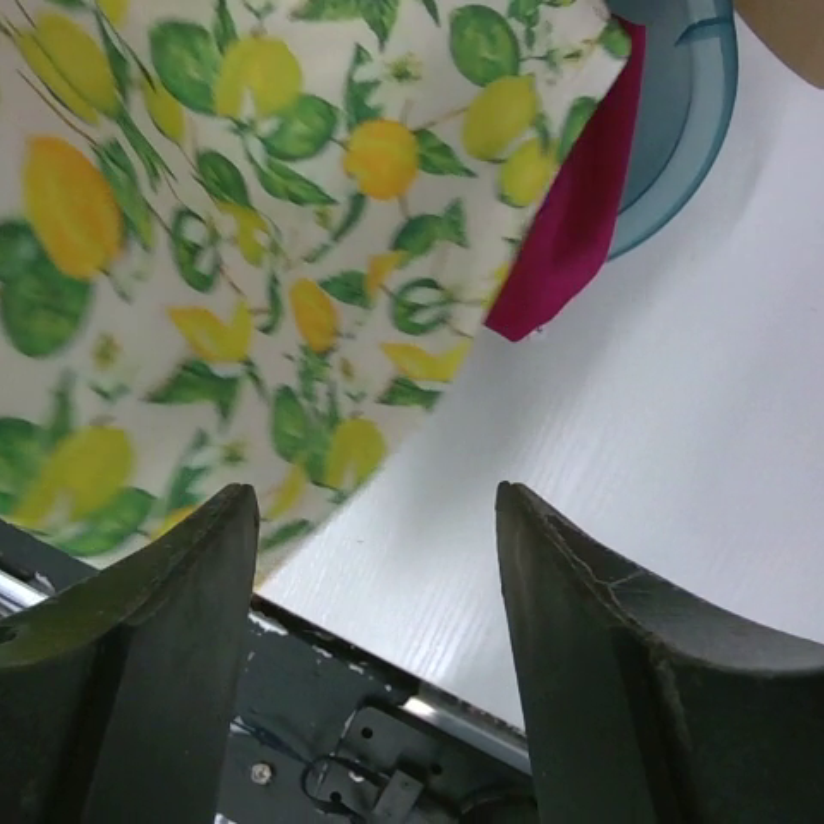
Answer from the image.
**Which way — left or right — should the gripper slide to line up with the translucent teal plastic basin at (x=690, y=72)?**
Right

**left or right: the fabric at (x=569, y=239) position relative to gripper in the image?**
Right

**Considering only the image's vertical axis, to reach the fabric at (x=569, y=239), which way does the translucent teal plastic basin at (x=690, y=72) need to move?**
Down

**Would the fingertips go beyond being level with the translucent teal plastic basin at (x=690, y=72) if the gripper moved 120 millimeters the way it points? (Y/N)**
N

